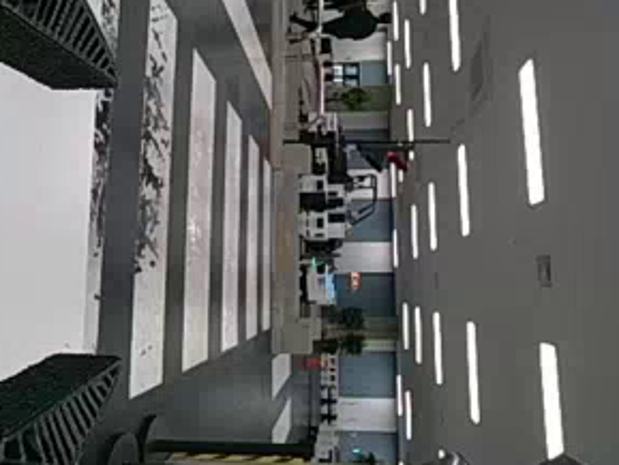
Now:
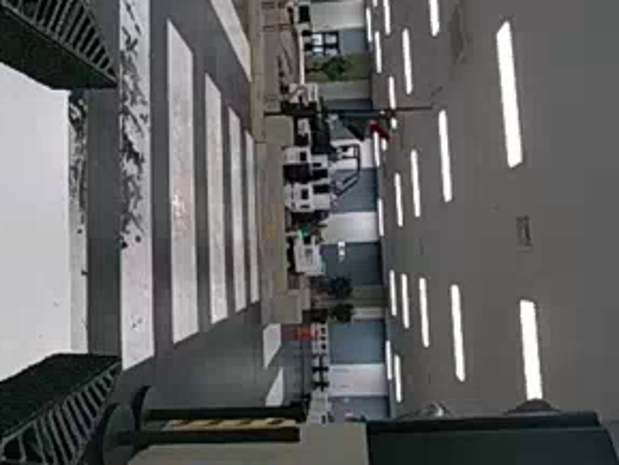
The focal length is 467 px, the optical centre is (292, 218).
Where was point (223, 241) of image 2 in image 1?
[237, 267]
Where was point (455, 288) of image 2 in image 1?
[471, 325]
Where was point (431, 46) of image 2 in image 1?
[451, 81]
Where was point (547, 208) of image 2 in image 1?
[569, 249]
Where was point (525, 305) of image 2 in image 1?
[546, 348]
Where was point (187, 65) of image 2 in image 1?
[210, 92]
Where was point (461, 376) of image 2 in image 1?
[476, 418]
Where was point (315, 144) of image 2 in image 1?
[332, 173]
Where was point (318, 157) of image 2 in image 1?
[334, 186]
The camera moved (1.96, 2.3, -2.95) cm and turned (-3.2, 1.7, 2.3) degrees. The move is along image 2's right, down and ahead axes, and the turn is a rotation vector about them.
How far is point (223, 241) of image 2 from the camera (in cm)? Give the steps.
Match in image 1: (237, 267)
Lens distortion: small
With the camera's turn undone = (237, 267) rotated by (3.2, -1.7, -2.3) degrees = (225, 243)
Parallax in x = 225 - 223 = 2 px, too small to triangulate
Depth by eye: about 454.1 cm
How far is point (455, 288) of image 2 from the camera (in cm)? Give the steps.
Match in image 1: (471, 325)
Lens distortion: small
With the camera's turn undone = (471, 325) rotated by (3.2, -1.7, -2.3) degrees = (457, 290)
Parallax in x = 457 - 455 = 2 px, too small to triangulate
Depth by eye: about 623.8 cm
